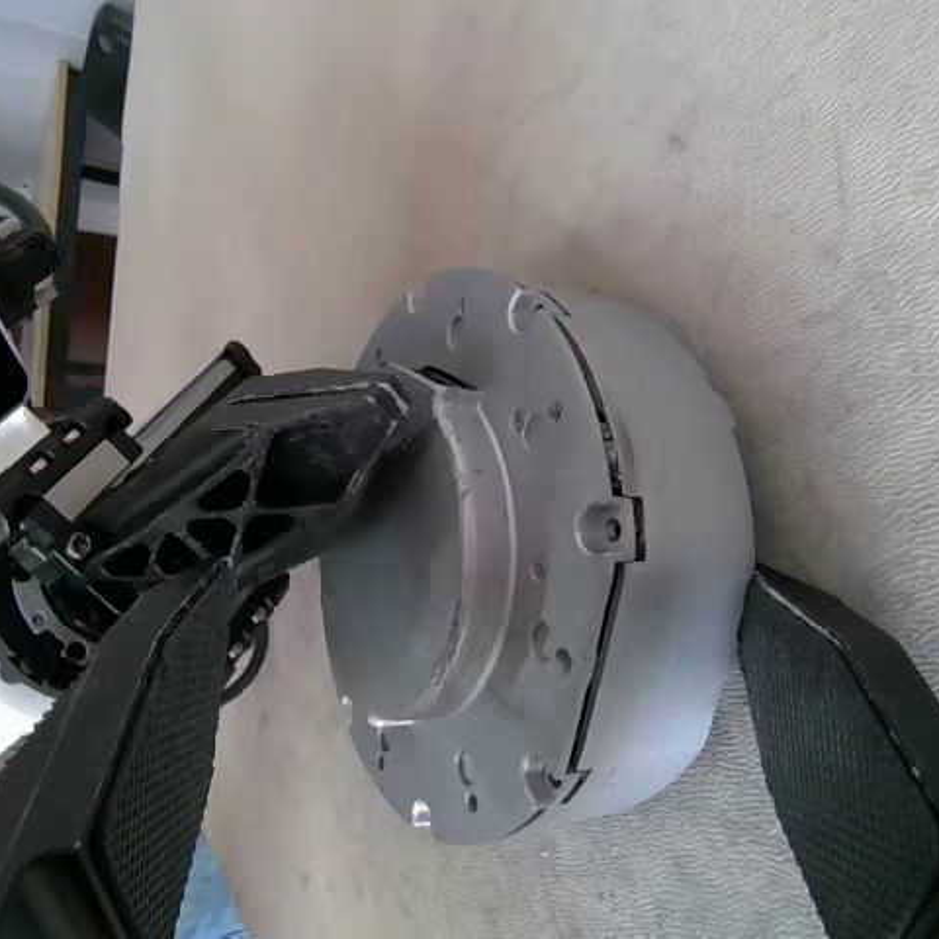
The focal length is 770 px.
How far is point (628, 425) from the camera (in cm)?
9.3
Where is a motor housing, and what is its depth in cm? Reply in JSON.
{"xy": [677, 513], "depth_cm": 9.2}
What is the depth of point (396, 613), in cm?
12.7
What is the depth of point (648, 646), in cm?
9.1
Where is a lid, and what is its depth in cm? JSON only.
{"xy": [501, 513], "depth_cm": 10.4}
